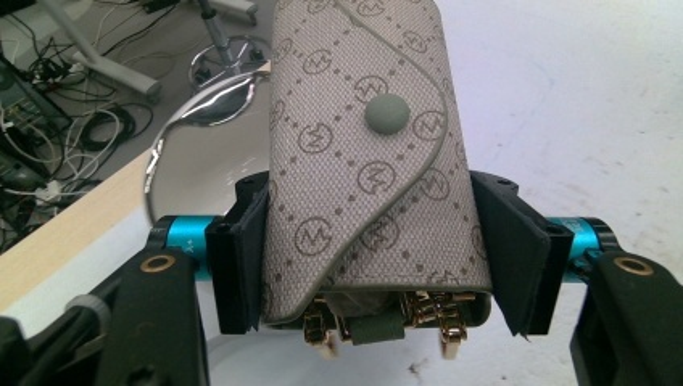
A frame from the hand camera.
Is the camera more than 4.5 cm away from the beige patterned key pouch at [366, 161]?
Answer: yes
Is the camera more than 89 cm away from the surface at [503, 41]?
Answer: no
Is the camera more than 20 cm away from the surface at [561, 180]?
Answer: yes
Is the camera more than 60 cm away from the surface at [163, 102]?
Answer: yes
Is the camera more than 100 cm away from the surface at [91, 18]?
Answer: yes
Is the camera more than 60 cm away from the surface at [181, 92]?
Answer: yes
